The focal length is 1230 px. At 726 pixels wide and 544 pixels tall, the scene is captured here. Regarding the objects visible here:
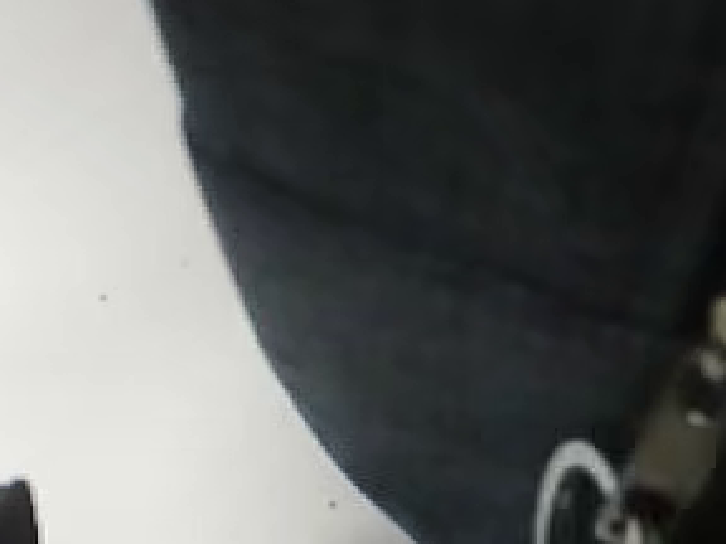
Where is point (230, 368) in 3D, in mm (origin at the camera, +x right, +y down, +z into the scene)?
(-22, 16, 202)

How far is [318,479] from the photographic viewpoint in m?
0.188

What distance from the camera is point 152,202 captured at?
22.4cm

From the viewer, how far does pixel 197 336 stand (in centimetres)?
20.7

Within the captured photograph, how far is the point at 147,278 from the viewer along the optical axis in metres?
0.215

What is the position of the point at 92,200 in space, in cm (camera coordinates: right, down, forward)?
(-5.0, -1.3, 22.7)

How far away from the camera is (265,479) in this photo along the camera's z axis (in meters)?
0.190

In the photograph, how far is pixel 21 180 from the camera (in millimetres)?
232

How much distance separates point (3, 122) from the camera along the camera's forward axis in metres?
0.241

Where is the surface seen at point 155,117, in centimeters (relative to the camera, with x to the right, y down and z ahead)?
(-4.0, -3.0, 23.6)

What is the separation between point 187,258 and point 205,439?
3.6 cm

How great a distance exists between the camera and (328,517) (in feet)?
0.605

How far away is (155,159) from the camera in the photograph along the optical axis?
0.230m
